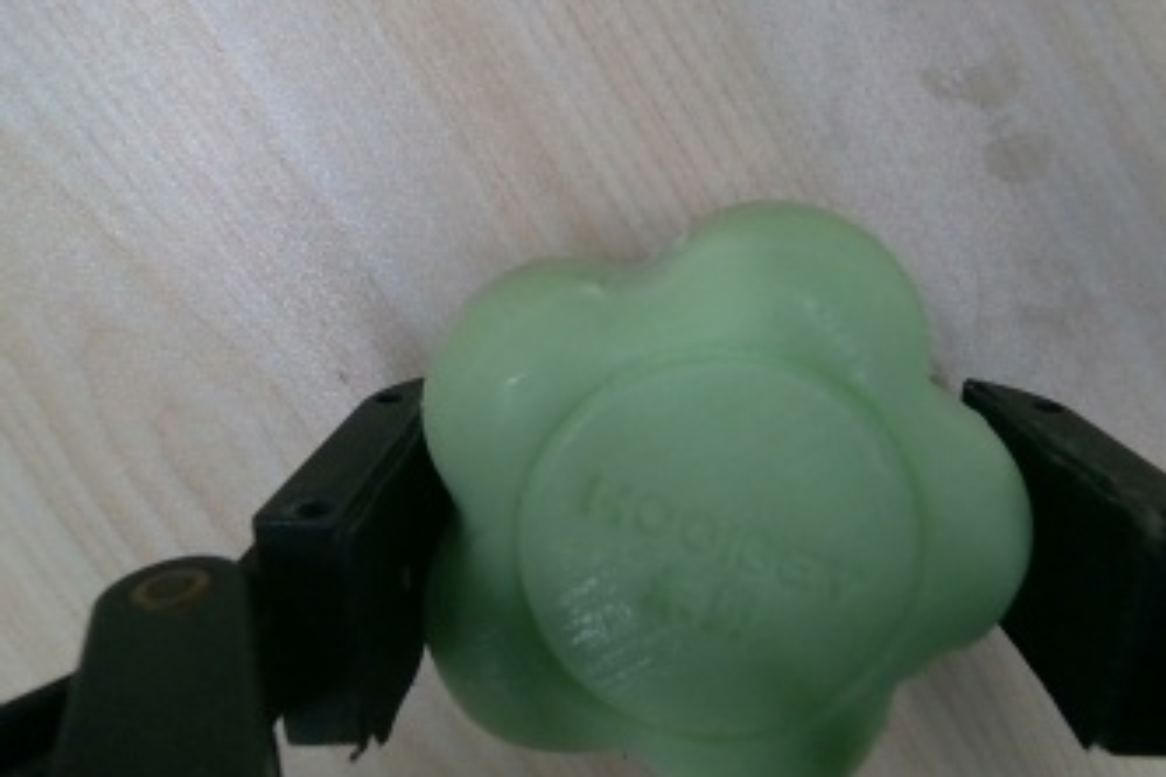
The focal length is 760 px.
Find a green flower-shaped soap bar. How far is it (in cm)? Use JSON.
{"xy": [737, 537], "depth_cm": 6.0}
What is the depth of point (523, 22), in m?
0.095
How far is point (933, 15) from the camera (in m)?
0.095
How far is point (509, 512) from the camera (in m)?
0.064
